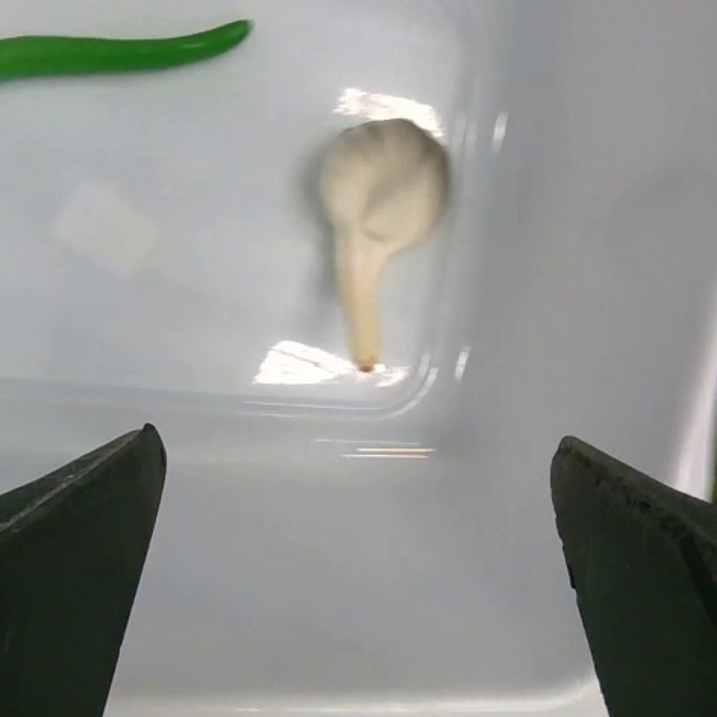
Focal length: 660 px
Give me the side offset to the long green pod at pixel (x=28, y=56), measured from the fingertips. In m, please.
0.135 m to the left to line up with the long green pod at pixel (x=28, y=56).
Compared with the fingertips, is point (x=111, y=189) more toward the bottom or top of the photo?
Point (x=111, y=189) is nearer the top of the photo than the fingertips.
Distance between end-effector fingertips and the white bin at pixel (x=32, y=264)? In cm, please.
Roughly 21.4 cm.
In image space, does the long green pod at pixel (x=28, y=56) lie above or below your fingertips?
The long green pod at pixel (x=28, y=56) appears above the fingertips in the frame.
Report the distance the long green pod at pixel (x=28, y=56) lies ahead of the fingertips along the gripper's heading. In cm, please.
18.3 cm in the pointing direction.
